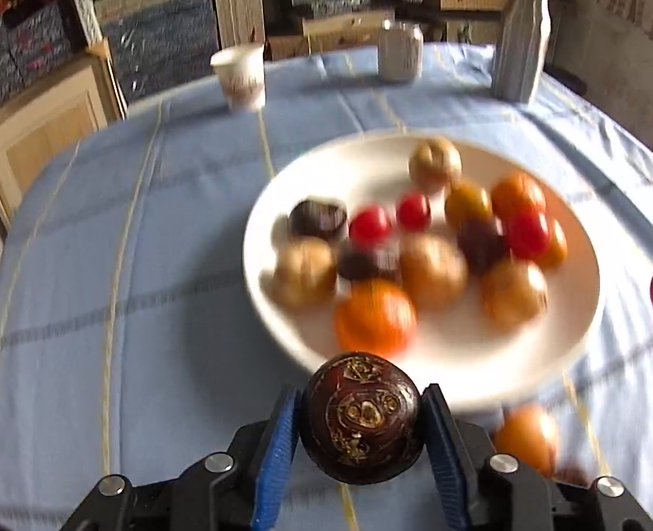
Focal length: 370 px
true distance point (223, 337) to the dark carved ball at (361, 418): 167 mm
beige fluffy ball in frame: no
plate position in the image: (562, 353)
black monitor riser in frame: no
